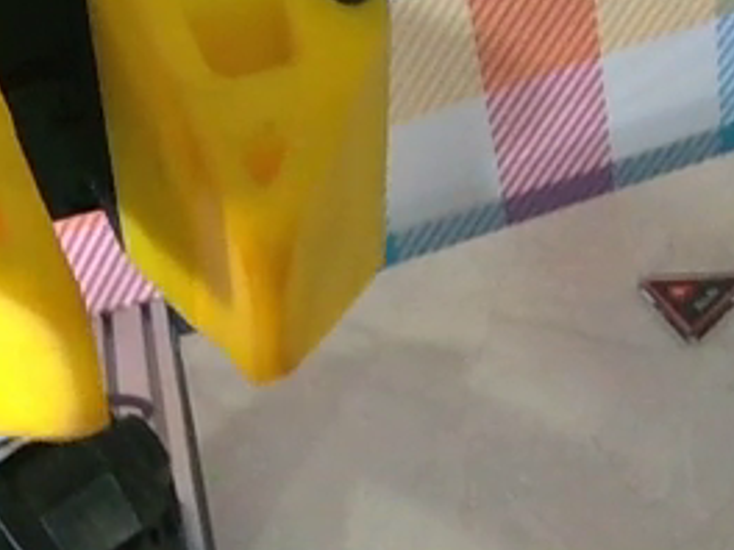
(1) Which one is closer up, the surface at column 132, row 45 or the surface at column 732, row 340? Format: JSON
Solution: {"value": "surface at column 132, row 45"}
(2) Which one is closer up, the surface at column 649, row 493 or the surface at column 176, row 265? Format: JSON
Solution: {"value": "surface at column 176, row 265"}
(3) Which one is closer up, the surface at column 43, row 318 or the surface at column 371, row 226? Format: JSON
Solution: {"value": "surface at column 43, row 318"}
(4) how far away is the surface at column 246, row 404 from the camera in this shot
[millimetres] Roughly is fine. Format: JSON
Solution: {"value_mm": 683}
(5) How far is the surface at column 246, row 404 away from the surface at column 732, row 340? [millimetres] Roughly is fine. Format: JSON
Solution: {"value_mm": 292}
